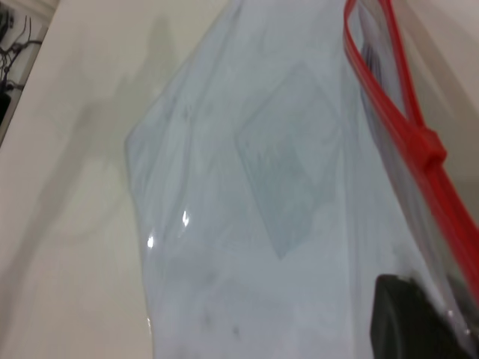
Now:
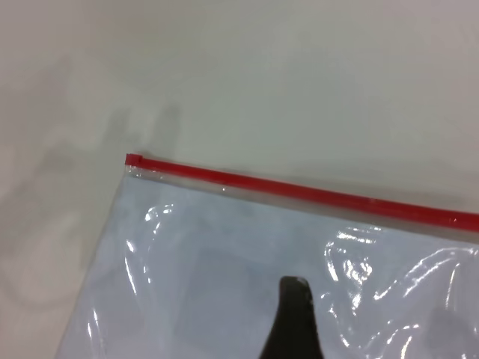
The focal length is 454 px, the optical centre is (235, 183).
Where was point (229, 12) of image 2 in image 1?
out of view
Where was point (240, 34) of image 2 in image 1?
out of view
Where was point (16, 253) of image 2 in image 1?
[93, 208]
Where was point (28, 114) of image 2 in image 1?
[97, 71]
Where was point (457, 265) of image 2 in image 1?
out of view
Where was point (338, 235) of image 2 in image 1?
out of view
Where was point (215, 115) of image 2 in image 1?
out of view
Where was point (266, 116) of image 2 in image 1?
out of view
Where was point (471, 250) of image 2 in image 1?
out of view
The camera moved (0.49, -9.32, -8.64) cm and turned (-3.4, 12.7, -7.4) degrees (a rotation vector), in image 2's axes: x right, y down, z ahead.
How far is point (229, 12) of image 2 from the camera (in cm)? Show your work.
Same point in image 1: out of view, so can't triangulate
Depth by eye: about 39.1 cm
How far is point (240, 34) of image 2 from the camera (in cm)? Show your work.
Same point in image 1: out of view, so can't triangulate
Depth by eye: about 37.6 cm
